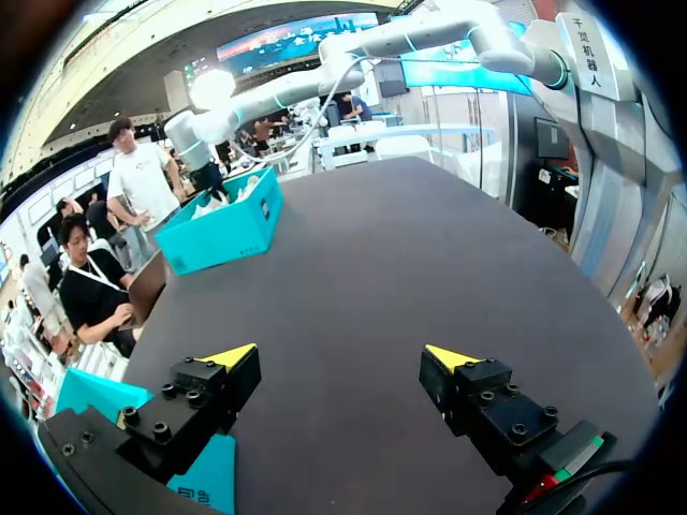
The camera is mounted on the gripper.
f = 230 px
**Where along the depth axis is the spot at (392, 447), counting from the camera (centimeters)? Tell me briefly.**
Maybe 17.0 cm.

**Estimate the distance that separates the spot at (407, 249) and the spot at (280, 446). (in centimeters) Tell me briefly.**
Estimated: 38.8 cm.

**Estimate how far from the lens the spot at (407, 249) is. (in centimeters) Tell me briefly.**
Around 42.7 cm.

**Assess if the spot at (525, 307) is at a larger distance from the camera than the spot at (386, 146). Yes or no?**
no

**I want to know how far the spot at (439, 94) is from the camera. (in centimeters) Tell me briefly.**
320.2 cm or so.

